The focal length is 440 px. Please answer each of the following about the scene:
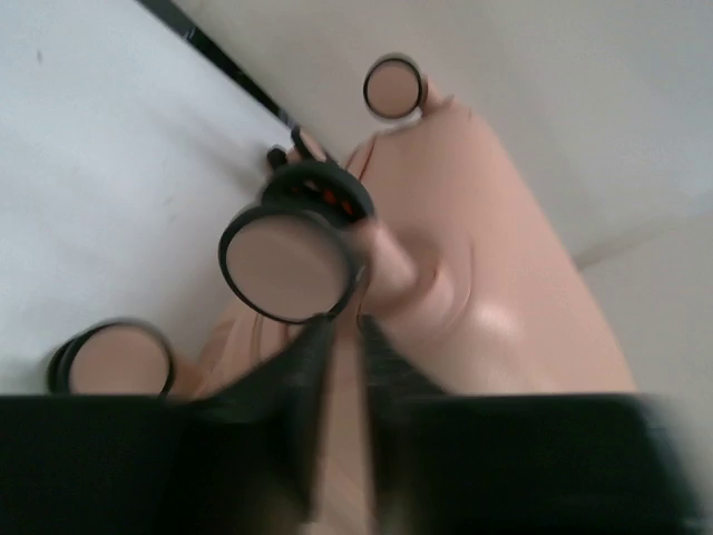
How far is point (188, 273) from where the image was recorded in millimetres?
348

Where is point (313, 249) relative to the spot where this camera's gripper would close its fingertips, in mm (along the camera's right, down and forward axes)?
(-11, -25, 11)

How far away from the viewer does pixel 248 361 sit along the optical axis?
0.890 feet

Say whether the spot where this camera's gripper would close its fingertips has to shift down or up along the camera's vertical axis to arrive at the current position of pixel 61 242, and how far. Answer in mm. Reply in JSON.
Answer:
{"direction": "up", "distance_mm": 36}

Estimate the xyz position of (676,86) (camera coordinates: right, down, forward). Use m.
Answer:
(0.444, -0.262, 0.604)

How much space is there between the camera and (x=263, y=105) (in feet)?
1.854

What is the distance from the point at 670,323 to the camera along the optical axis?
77.9 cm

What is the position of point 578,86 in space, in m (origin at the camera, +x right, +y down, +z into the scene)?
(0.302, -0.258, 0.594)

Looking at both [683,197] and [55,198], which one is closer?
[55,198]

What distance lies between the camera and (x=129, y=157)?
349 millimetres

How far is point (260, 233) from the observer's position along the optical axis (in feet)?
0.516

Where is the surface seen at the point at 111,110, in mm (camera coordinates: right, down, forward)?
(-203, -134, 354)

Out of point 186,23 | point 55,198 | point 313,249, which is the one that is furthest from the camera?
point 186,23

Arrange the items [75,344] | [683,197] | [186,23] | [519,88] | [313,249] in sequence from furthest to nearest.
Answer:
[683,197] → [519,88] → [186,23] → [75,344] → [313,249]

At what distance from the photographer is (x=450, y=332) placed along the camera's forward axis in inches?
8.28

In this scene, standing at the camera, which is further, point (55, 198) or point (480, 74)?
point (480, 74)

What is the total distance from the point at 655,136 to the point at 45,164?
0.790 meters

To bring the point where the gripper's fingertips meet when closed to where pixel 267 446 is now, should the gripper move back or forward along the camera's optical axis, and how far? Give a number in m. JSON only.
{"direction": "back", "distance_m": 0.094}

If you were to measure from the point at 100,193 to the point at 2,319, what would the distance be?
0.381 ft

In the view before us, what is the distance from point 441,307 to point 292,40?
44.6 cm

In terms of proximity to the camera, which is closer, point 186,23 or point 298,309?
point 298,309

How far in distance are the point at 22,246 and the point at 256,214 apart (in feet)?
0.627

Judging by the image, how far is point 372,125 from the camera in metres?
0.627

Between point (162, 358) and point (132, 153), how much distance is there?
18.8 cm

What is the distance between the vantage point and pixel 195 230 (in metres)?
0.374

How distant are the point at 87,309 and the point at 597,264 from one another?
92.7cm

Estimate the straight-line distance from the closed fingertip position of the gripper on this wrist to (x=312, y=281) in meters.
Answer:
0.023
